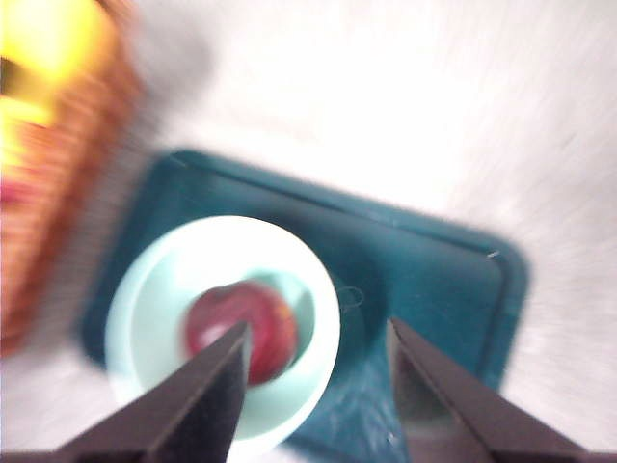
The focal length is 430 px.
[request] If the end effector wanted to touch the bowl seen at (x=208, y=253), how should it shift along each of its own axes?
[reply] Left 65 mm / down 35 mm / forward 134 mm.
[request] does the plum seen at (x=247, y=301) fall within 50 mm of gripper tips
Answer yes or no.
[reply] No.
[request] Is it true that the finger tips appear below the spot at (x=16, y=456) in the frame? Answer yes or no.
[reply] No.
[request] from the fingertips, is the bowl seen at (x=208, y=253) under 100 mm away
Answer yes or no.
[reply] No.
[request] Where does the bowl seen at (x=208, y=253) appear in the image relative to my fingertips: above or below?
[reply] Above.
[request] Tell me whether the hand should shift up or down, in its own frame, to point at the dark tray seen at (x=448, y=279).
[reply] Down.
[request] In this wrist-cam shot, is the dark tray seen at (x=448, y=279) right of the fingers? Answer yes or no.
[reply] Yes.
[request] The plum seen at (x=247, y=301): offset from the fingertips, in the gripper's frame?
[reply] Left 37 mm / down 45 mm / forward 94 mm.
